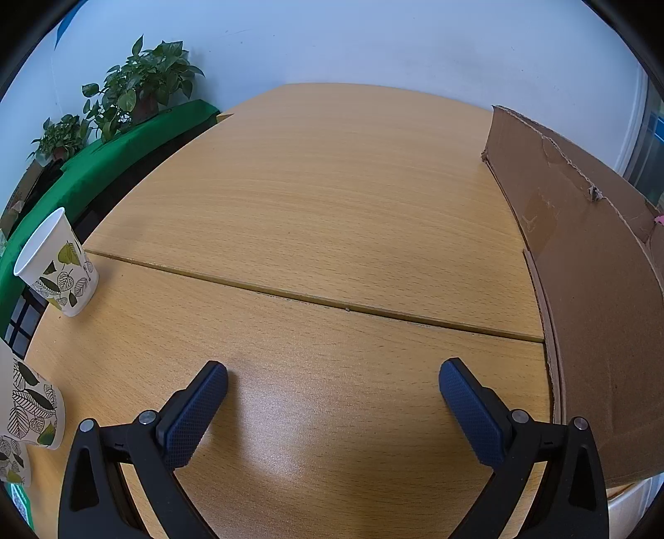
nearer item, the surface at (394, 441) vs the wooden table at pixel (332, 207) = The surface at (394, 441).
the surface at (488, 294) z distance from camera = 130 mm.
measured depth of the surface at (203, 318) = 124 mm.
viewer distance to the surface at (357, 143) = 255 mm.
